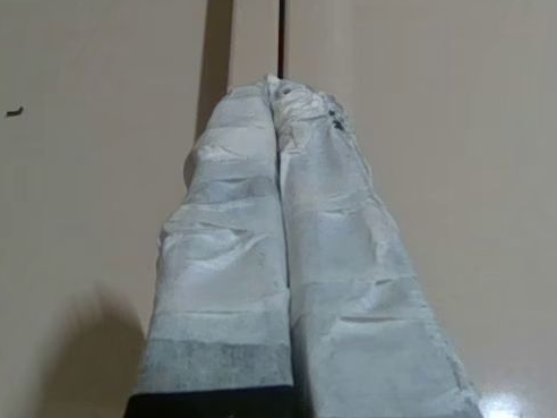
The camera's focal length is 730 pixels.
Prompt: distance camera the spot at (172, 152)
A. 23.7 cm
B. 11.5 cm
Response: A.

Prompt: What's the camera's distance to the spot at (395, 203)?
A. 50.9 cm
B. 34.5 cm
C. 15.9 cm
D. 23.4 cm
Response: D.

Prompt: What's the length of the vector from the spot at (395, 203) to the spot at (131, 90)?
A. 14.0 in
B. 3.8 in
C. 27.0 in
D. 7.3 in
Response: B.

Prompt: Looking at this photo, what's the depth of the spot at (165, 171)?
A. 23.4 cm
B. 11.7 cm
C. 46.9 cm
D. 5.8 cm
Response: A.

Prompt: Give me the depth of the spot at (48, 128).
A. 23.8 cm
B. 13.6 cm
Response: A.

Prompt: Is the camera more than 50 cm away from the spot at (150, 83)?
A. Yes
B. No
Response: B.

